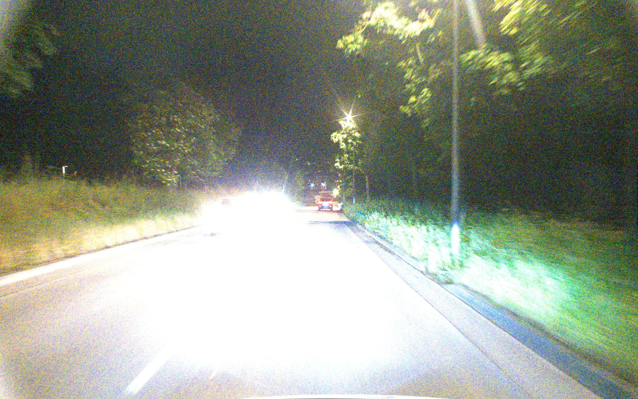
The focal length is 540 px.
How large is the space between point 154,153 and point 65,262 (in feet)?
52.2

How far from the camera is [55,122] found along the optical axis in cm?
3988

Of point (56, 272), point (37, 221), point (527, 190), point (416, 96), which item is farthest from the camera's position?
point (527, 190)

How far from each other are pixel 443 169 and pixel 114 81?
3620 centimetres

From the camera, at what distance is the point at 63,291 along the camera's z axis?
851 cm

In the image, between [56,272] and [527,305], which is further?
[56,272]

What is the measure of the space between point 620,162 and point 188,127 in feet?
63.9

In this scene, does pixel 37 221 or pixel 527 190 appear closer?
pixel 37 221

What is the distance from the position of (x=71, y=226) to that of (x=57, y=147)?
38.7 m

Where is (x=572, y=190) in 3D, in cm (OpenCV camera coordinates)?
(1047, -25, 2267)

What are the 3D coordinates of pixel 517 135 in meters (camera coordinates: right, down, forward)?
(9.20, -2.77, 25.52)

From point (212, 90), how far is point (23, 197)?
1951 centimetres

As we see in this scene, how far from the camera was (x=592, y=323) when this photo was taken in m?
4.89

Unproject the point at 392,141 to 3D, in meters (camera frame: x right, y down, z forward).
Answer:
(3.21, -2.42, 25.11)

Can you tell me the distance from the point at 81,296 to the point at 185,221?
14.2 m

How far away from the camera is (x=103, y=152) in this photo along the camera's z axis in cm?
5400

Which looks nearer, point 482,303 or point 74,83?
point 482,303

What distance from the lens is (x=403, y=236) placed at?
15293 millimetres

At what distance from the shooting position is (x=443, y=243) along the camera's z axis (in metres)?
11.6

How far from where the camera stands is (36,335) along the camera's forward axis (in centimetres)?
597

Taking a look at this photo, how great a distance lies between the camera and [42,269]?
33.7 ft

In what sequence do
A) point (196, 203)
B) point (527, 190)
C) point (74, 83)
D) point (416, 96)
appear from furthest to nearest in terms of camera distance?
point (74, 83)
point (196, 203)
point (527, 190)
point (416, 96)

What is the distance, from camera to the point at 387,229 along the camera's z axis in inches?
731
